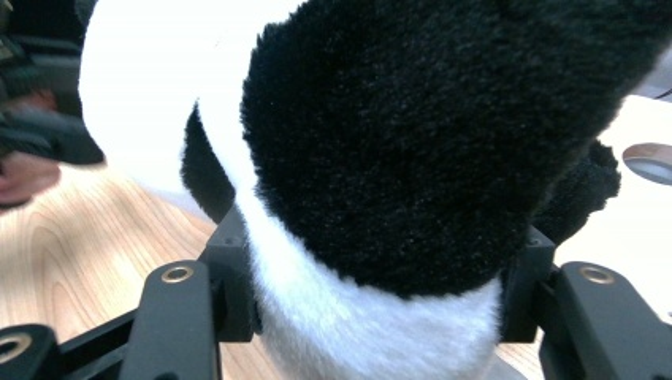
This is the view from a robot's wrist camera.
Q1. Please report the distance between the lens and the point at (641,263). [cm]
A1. 20.9

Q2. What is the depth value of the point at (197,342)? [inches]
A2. 2.0

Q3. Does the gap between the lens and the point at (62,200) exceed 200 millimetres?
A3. Yes.

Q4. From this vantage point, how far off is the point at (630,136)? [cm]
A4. 28.4

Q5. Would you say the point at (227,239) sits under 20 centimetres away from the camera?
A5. Yes.

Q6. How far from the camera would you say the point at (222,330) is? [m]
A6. 0.078

